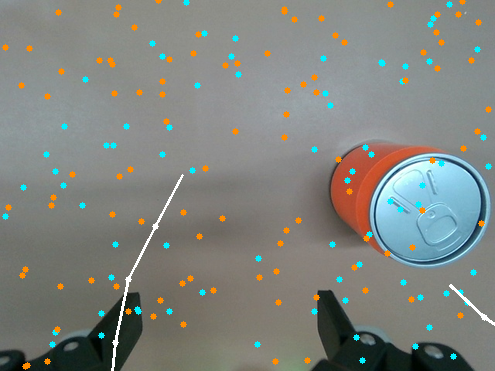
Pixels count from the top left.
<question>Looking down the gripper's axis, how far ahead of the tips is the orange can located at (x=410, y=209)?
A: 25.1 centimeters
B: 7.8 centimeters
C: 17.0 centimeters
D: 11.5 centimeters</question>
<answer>A</answer>
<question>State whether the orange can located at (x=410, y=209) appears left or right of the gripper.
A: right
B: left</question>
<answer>A</answer>
